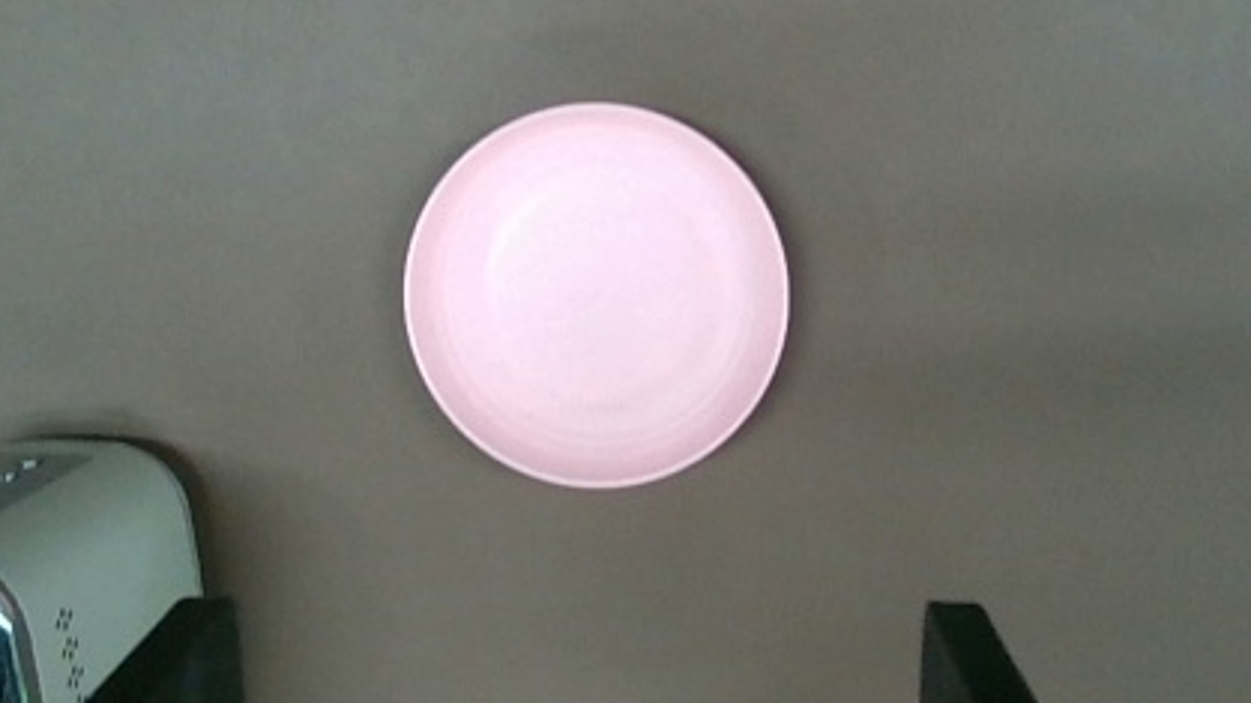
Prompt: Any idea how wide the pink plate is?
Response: 200 mm

